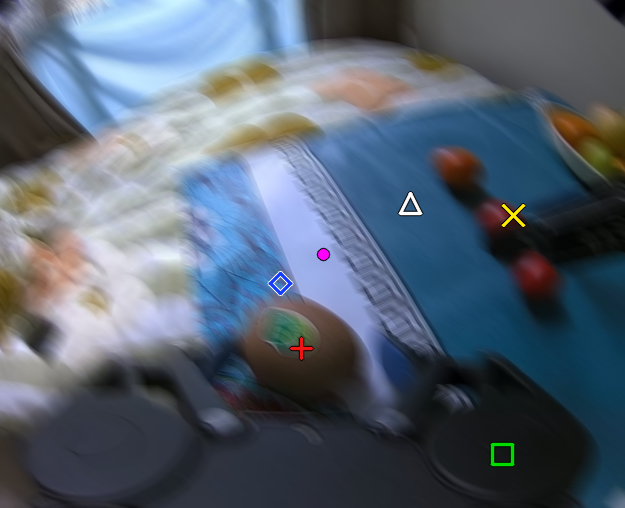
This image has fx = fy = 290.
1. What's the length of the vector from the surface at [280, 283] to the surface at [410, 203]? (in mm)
118 millimetres
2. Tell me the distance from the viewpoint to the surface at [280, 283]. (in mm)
189 millimetres
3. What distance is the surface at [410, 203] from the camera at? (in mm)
214 millimetres
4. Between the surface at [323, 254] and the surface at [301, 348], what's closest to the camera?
the surface at [301, 348]
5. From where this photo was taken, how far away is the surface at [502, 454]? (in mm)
42 millimetres
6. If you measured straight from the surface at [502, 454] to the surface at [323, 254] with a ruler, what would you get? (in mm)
167 millimetres
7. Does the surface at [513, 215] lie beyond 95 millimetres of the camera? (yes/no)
yes
